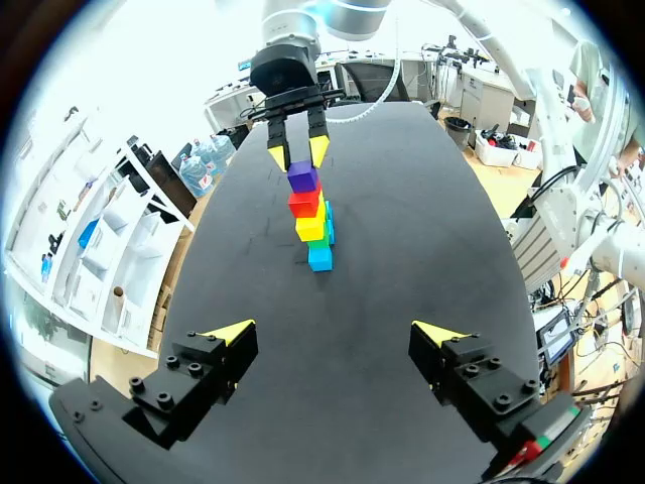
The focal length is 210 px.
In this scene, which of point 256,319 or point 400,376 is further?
point 256,319

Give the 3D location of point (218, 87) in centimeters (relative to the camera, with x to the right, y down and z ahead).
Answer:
(-168.9, -235.9, 213.3)

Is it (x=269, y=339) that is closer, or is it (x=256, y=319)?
(x=269, y=339)

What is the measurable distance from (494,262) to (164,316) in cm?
179.9

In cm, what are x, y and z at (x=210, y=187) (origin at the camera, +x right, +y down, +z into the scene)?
(-128.2, -62.5, 190.3)

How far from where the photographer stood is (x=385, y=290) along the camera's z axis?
29.8 centimetres

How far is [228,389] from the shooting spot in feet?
0.20

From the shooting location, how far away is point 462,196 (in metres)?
0.37

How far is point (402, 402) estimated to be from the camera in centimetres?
20.7

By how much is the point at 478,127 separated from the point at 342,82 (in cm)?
155.5

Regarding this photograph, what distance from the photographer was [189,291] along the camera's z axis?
354 mm

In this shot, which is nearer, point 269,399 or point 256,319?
point 269,399

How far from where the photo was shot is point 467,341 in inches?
2.69

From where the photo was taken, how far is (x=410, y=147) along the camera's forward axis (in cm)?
47.9

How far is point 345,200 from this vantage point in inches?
16.17

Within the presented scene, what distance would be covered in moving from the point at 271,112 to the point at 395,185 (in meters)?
0.28

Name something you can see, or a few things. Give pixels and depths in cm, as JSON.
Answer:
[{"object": "tower", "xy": [316, 228], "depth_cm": 27.1}]

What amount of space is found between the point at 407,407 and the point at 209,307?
35.9cm
